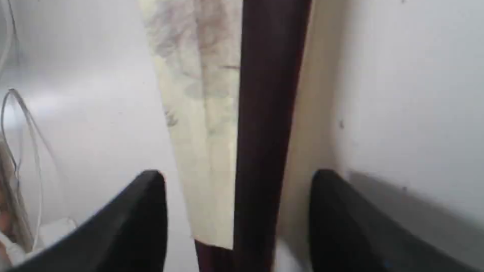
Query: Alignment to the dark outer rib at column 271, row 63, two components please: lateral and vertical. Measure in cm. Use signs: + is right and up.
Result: 0.9, 3.8
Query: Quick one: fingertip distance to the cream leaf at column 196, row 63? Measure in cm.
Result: 4.3
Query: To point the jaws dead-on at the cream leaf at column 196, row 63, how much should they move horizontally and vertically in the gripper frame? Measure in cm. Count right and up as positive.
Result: -1.2, 3.2
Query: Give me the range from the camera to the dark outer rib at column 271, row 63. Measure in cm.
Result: 11.2
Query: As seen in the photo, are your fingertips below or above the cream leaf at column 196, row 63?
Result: below
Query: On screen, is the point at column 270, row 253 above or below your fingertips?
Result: below
